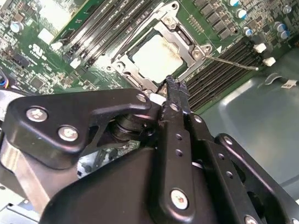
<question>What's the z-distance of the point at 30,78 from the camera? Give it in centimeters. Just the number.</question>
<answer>24.9</answer>
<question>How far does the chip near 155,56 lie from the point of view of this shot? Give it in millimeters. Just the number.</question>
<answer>225</answer>
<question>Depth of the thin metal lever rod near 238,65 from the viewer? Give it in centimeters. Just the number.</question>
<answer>23.3</answer>
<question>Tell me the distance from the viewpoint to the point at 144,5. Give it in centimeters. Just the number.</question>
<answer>20.4</answer>
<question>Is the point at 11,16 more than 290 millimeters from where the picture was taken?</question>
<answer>No.</answer>
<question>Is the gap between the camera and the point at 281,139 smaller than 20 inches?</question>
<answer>Yes.</answer>
